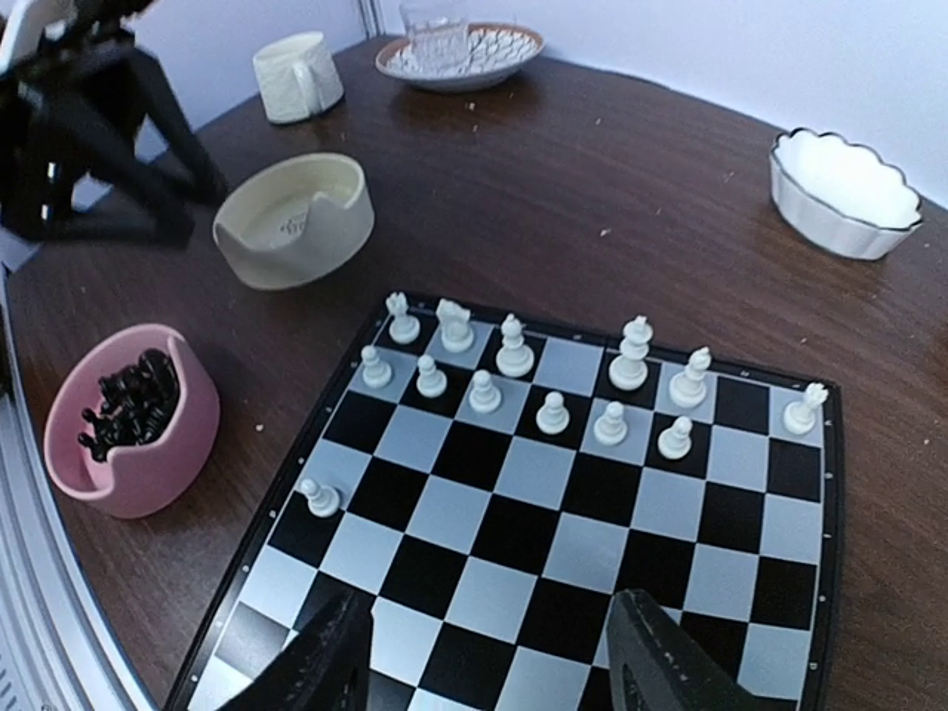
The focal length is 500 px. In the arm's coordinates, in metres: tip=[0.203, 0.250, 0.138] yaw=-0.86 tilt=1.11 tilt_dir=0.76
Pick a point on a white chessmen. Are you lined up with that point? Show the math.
White chessmen: pixel (686, 388)
Where the gripper would land, going straight down: (520, 660)
Offset right in the picture ≈ 0.089 m
Offset up in the picture ≈ 0.119 m
Picture right, in the arm's axes = (cos(yaw), sin(yaw)) = (cos(-0.86), sin(-0.86)) = (0.652, -0.758)
Picture up, in the arm's axes = (-sin(yaw), cos(yaw)) = (0.758, 0.652)
Move = offset right × picture right + offset up × picture up = 0.089 × (0.652, -0.758) + 0.119 × (0.758, 0.652) = (0.148, 0.010) m
Goal = tip + move = (0.203, 0.250) + (0.148, 0.010) = (0.351, 0.260) m
Distance to move = √(0.148² + 0.010²) = 0.148 m
Lined up (within 0.02 m)? 0.148 ≥ 0.02, so no
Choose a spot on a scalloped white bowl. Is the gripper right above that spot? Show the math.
Scalloped white bowl: pixel (845, 199)
Where the gripper would land, going straight down: (520, 660)
Offset right in the picture ≈ 0.306 m
Offset up in the picture ≈ 0.304 m
Picture right, in the arm's axes = (cos(yaw), sin(yaw)) = (cos(-0.86), sin(-0.86)) = (0.652, -0.758)
Picture up, in the arm's axes = (-sin(yaw), cos(yaw)) = (0.758, 0.652)
Move = offset right × picture right + offset up × picture up = 0.306 × (0.652, -0.758) + 0.304 × (0.758, 0.652) = (0.430, -0.034) m
Goal = tip + move = (0.203, 0.250) + (0.430, -0.034) = (0.633, 0.216) m
Distance to move = √(0.430² + (-0.034)²) = 0.431 m
Lined up (within 0.02 m)? 0.431 ≥ 0.02, so no
